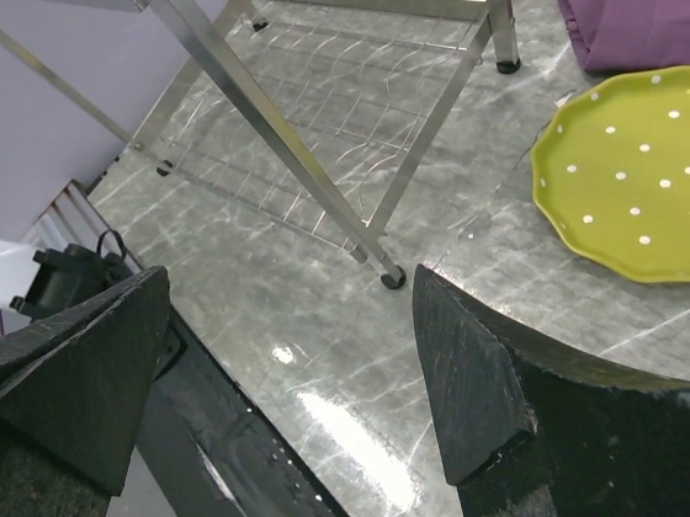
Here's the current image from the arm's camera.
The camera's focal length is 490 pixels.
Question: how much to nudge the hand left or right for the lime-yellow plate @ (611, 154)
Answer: 26.9 cm right, more or less.

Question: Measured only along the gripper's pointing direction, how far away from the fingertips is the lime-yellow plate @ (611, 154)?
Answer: Still 23.1 cm.

